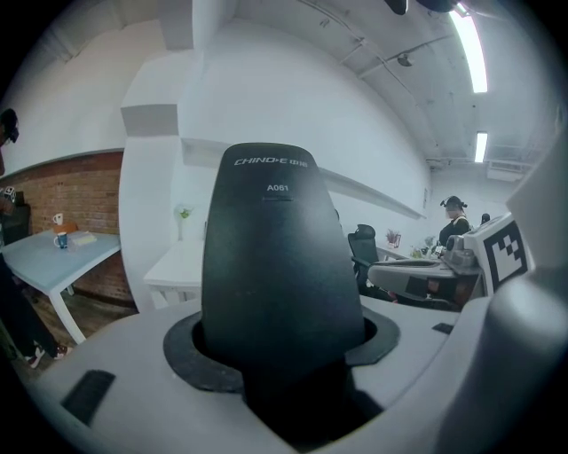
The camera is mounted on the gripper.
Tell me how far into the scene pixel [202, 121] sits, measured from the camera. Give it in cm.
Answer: approx. 66.2cm
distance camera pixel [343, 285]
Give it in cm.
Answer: approx. 7.0cm
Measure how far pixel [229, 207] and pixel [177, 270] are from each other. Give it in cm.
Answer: approx. 64.5cm
